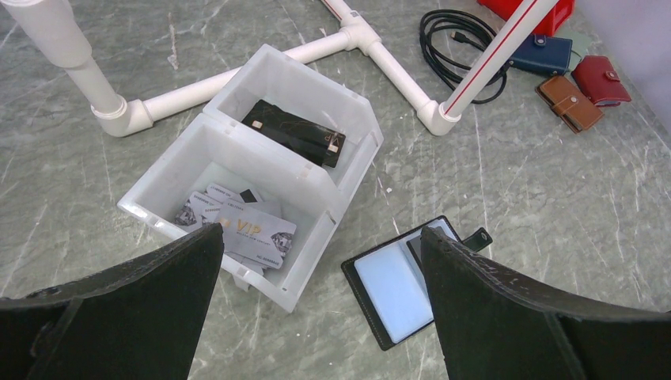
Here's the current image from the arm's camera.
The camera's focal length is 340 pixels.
The photo places the point at [374, 74] at a depth of 21 inches.
The camera depth at the point at [258, 239] is 15 inches.
Depth comparison of the point at [418, 183] and the point at [89, 258]: the farther is the point at [418, 183].
Measured from the camera, the point at [401, 294] is 15 inches away.
Judging by eye, the point at [607, 229] is 20 inches from the camera.
